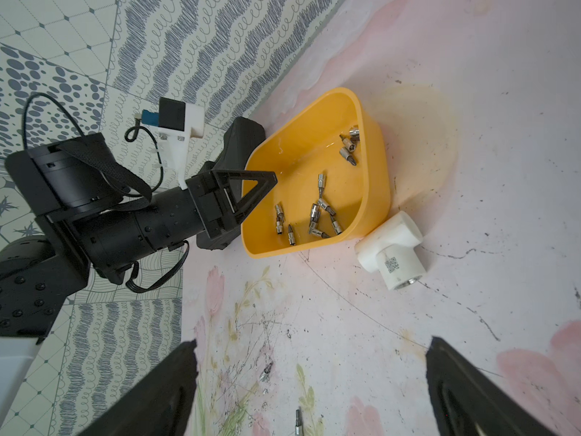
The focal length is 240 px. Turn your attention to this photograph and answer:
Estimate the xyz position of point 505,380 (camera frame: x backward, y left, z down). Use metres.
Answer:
(-0.175, -0.164, 0.115)

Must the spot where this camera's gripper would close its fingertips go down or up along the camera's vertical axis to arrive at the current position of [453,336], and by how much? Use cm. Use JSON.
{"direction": "down", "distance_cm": 4.8}

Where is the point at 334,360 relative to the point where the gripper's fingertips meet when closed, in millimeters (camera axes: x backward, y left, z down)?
(-209, -48, 117)

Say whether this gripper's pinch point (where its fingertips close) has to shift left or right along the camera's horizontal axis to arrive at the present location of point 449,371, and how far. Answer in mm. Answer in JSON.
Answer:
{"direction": "right", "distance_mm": 42}

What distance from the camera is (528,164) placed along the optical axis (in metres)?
0.176

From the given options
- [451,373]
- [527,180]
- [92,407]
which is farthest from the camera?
[92,407]

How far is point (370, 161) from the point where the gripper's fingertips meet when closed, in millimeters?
176

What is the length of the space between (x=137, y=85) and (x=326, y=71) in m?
0.394

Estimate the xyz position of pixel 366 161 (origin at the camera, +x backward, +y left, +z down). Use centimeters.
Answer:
(-21.9, -7.1, -4.9)

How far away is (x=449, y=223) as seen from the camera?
0.711 ft

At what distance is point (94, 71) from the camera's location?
0.482 metres

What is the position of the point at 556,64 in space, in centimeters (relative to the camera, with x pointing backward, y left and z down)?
(-16.8, -20.4, -11.0)

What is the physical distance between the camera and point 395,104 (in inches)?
10.83

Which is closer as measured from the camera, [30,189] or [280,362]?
[30,189]

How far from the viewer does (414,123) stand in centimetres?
25.4

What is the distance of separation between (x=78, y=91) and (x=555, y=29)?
2.390 ft

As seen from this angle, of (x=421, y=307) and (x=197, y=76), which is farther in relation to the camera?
(x=197, y=76)

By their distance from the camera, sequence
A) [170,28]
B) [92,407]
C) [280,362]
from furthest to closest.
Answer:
[92,407], [170,28], [280,362]

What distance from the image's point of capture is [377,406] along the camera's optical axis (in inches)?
9.99

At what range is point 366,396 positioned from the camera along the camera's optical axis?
26.5 centimetres

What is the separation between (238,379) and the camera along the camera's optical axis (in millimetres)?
482

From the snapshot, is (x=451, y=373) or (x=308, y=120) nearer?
(x=451, y=373)

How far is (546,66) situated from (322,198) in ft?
0.803

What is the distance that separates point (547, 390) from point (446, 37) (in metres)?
0.296

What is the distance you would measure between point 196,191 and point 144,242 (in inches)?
2.81

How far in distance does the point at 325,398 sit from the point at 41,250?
33.7cm

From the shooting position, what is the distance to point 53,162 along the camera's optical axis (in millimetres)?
222
